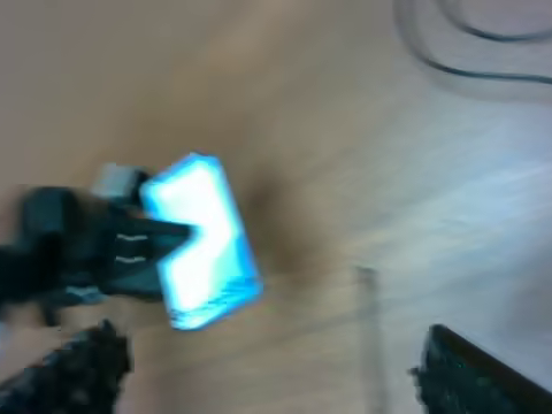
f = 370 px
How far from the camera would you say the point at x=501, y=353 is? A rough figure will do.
roughly 33 centimeters
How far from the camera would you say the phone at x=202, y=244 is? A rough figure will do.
roughly 33 centimeters
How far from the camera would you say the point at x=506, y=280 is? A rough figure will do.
roughly 33 centimeters
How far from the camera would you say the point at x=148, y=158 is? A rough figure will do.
roughly 59 centimeters
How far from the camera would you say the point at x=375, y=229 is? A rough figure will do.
roughly 40 centimeters
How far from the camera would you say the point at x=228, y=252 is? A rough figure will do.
roughly 32 centimeters
